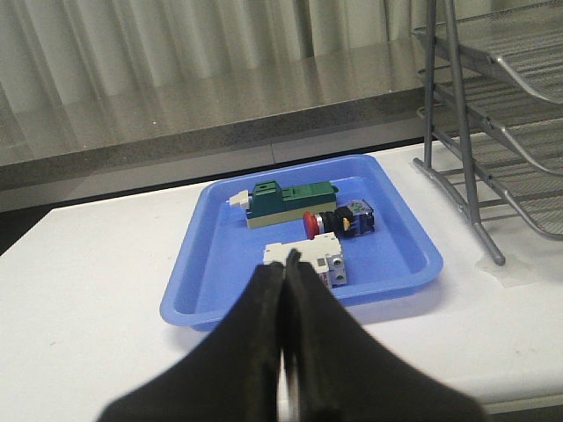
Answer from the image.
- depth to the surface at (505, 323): 34.1cm
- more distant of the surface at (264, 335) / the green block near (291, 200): the green block near (291, 200)
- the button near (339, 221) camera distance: 48.7cm
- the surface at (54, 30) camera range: 114.1cm
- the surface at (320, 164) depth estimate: 64.4cm
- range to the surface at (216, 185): 64.7cm
